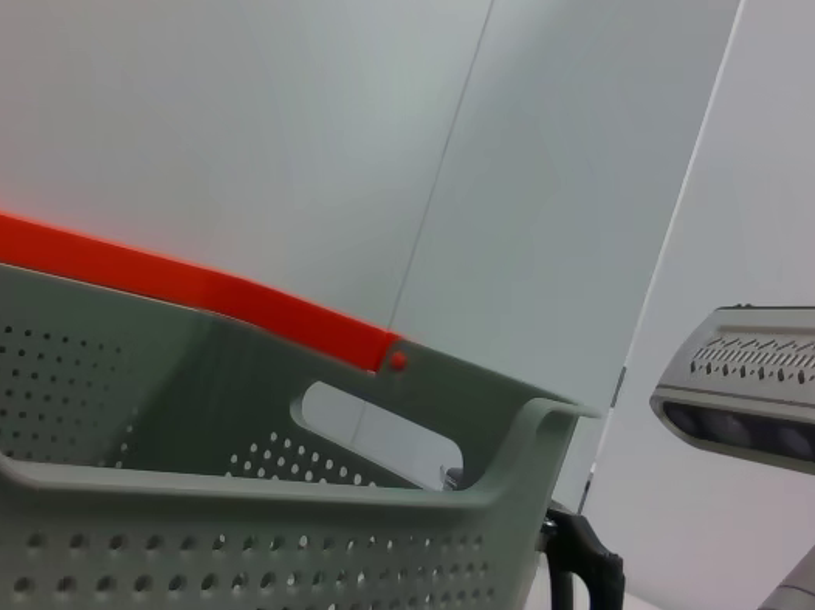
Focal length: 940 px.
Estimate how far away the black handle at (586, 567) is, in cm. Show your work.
Real span ≈ 4.1 cm
Edge pixels: (549, 567), (622, 567)
Apparent span = 622 - 549 = 73 px
Depth = focal length * real span / apparent span = 940 * 4.1 / 73 = 52.8 cm
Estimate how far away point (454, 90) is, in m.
0.659
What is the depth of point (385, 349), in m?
0.476
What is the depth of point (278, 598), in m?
0.261
